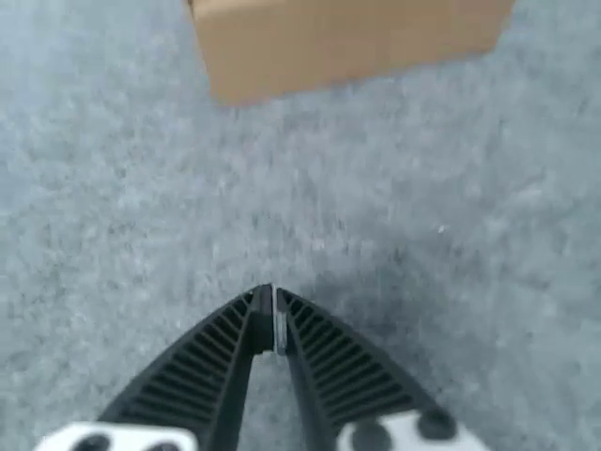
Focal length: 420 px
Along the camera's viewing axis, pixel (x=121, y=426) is 3.0 inches out.
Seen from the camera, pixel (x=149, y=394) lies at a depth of 3.4 inches.
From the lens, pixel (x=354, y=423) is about 3.0 inches away.
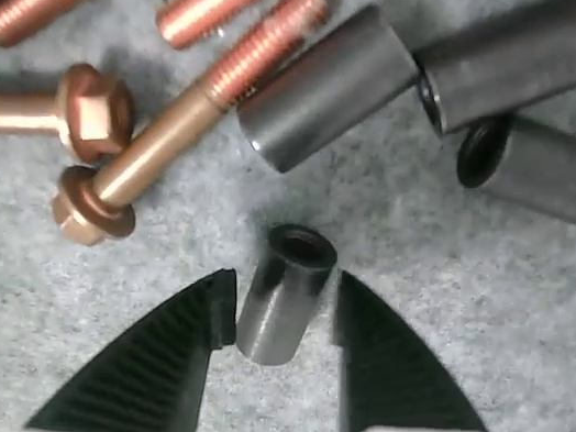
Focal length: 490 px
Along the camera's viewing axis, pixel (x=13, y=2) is 3.7 inches out.
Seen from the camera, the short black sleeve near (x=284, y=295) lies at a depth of 4.5 inches.
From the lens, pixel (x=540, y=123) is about 4.1 inches away.
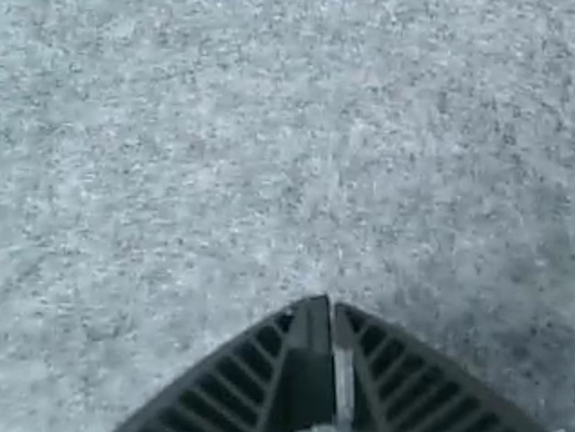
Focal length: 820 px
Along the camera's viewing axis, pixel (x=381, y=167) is 7.8 inches out.
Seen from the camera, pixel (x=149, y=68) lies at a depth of 8.3 inches.
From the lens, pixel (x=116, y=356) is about 7.1 inches away.
